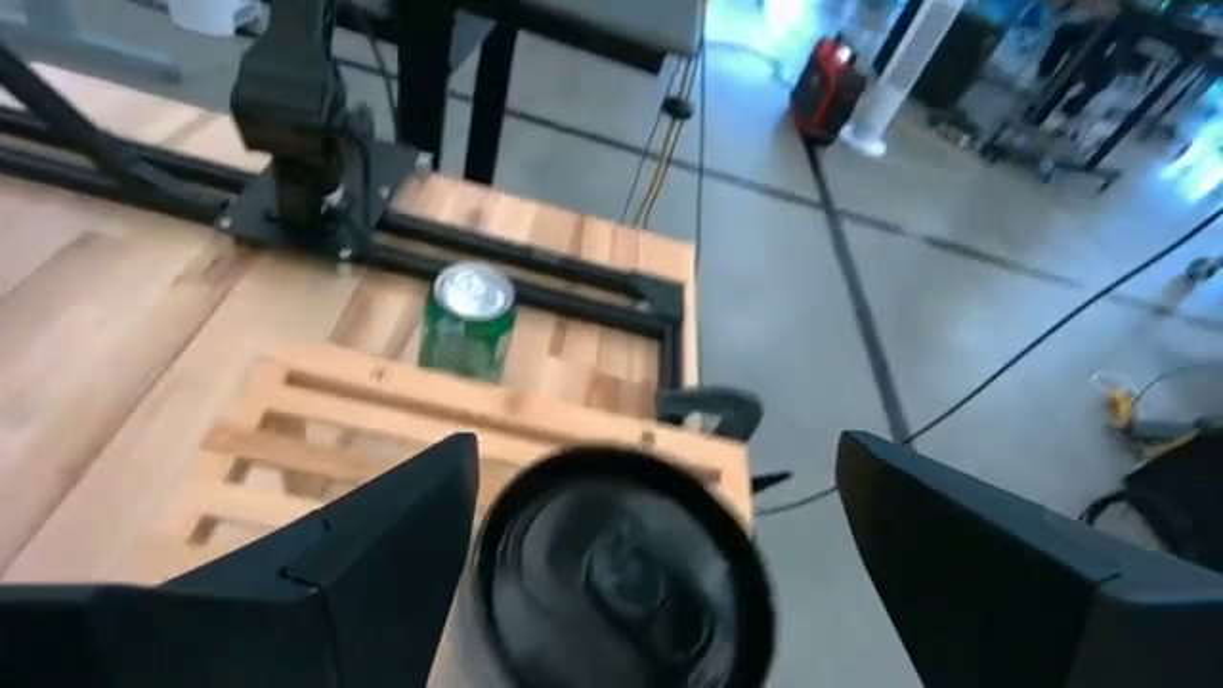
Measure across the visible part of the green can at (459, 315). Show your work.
Real span ≈ 6.2 cm
Edges: (424, 308), (512, 328)
Span in the image = √((512 - 424)² + (328 - 308)²) = 90 px
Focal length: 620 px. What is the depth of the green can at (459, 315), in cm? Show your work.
Distance from the camera = focal length × real span / span in the image = 620 × 6.2 / 90 = 42.7 cm
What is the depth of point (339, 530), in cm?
6.9
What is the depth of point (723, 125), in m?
3.124
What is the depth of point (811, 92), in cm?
328.2
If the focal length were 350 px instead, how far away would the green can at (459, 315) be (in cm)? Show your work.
Distance from the camera = focal length × real span / span in the image = 350 × 6.2 / 90 = 24.1 cm
